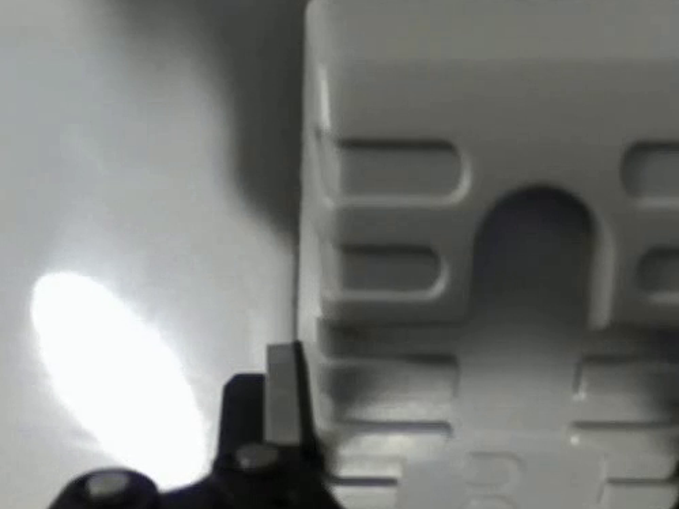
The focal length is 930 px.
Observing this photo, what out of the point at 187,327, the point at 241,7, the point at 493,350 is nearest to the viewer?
the point at 493,350

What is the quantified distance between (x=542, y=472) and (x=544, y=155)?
0.162ft

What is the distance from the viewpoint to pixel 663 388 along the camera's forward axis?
0.136 meters

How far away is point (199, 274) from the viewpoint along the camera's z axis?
0.631ft

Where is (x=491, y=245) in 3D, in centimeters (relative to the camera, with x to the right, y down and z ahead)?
(2.0, -0.1, 12.7)

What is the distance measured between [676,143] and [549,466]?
0.166 feet

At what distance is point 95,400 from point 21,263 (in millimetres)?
37

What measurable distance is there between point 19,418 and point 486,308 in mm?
118

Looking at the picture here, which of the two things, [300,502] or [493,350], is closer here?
[300,502]

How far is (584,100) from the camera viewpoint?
12.1 centimetres

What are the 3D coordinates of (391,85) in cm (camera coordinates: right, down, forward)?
(0.6, -2.1, 11.8)

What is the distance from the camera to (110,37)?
168 millimetres

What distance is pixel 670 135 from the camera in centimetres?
12.3

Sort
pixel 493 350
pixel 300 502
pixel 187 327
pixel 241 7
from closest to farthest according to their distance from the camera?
pixel 300 502
pixel 493 350
pixel 241 7
pixel 187 327

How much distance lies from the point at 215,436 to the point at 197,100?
3.13 inches

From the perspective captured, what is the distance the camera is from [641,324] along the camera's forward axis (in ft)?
0.427

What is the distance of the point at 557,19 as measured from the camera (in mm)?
127

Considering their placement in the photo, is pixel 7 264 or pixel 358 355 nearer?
pixel 358 355

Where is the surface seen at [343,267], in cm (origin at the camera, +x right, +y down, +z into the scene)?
(0.0, 0.2, 12.4)

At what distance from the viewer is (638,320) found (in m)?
0.130

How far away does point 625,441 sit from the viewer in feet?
0.458

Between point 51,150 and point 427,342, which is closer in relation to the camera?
point 427,342

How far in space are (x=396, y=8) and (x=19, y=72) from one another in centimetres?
7.8
